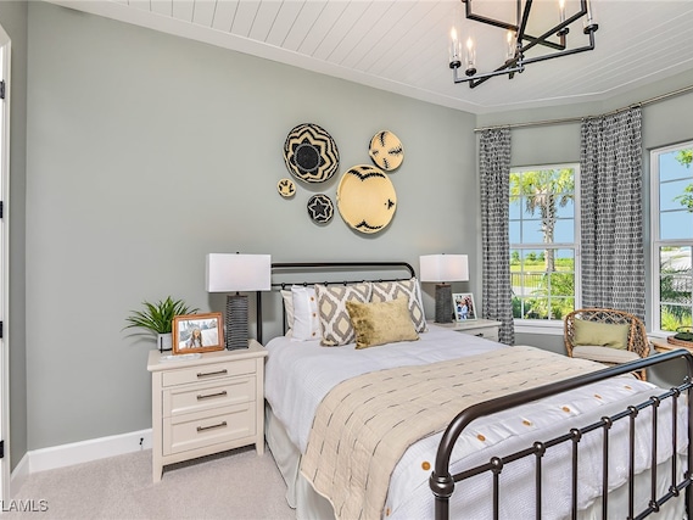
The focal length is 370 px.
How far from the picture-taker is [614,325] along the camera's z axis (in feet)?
10.8

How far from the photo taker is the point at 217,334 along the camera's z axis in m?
2.52

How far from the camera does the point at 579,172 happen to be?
3.80 m

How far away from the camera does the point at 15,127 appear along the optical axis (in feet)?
7.11

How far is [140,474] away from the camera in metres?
2.30

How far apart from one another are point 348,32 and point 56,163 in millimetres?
2174

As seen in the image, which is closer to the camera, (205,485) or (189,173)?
(205,485)

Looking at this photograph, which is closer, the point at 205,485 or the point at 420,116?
the point at 205,485

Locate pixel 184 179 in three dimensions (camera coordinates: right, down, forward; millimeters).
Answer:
(-1205, -598, 2746)

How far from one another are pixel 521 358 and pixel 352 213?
185 centimetres

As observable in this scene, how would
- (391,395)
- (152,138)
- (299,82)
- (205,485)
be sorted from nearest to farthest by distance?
1. (391,395)
2. (205,485)
3. (152,138)
4. (299,82)

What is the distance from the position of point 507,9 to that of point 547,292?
2.81m

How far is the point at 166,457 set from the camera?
221 centimetres

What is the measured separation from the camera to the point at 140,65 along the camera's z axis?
103 inches

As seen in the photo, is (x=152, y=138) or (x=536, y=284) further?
(x=536, y=284)

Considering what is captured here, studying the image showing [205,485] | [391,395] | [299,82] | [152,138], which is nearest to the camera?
[391,395]

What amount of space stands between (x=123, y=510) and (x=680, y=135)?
4.93m

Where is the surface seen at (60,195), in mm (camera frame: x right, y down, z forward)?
(-1856, -419, 2409)

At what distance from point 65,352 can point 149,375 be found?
0.53 meters

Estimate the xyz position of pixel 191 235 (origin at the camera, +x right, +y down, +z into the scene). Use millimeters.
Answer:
(-1160, -183, 2769)

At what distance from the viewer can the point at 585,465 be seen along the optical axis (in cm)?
135

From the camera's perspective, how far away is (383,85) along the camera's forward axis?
348 cm

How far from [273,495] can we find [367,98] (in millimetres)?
3248
